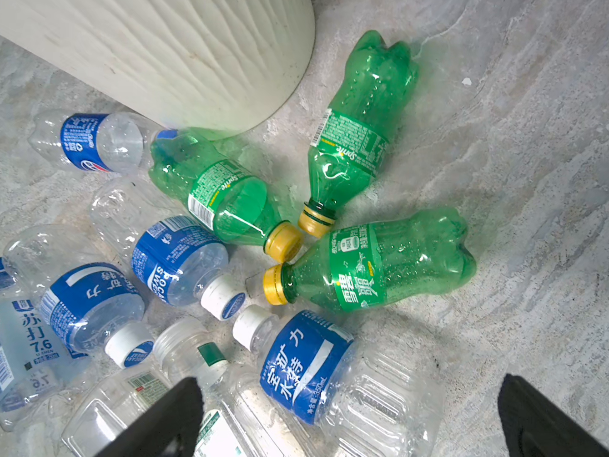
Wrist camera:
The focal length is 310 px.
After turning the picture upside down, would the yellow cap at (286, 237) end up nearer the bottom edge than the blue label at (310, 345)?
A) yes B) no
A)
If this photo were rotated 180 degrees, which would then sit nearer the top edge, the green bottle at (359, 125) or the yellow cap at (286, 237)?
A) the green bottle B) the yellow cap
B)
